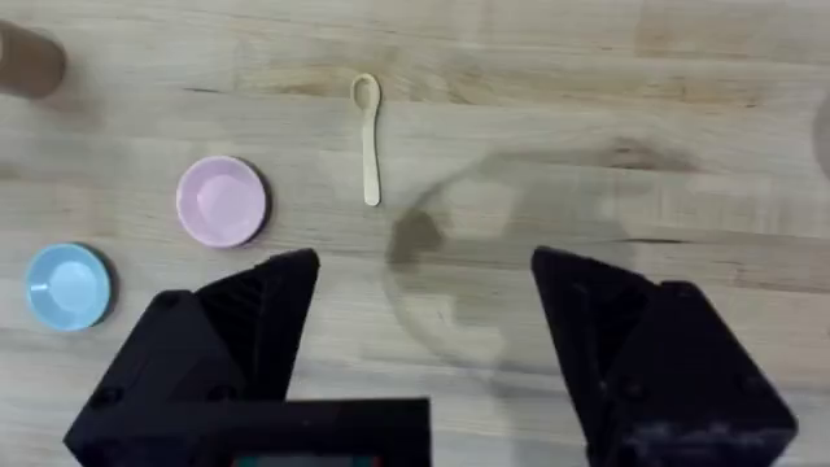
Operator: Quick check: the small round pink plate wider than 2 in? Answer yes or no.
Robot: yes
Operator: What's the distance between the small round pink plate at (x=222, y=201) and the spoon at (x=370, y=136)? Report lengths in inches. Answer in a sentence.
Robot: The distance of the small round pink plate from the spoon is about 5.6 in.
